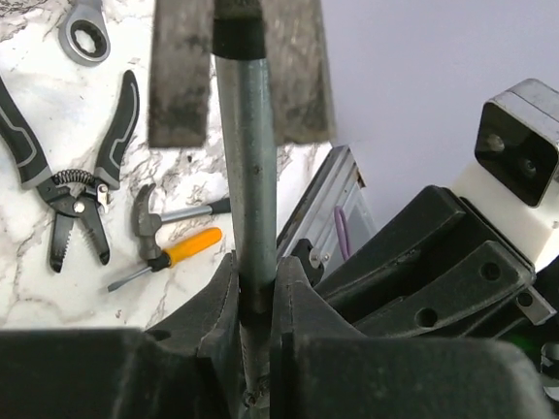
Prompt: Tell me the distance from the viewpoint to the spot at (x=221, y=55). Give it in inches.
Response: Approximately 3.4 in.

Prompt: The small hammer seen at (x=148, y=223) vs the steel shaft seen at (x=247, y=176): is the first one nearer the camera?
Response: nope

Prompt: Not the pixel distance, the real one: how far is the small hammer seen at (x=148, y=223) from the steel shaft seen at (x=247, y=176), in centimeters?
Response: roughly 25.2 cm

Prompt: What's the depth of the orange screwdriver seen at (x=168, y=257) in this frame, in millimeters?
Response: Depth: 339 mm.

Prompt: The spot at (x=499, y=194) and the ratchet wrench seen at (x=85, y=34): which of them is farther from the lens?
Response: The ratchet wrench seen at (x=85, y=34) is further away.

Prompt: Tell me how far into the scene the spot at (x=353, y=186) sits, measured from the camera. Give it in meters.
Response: The spot at (x=353, y=186) sits about 0.678 m away.

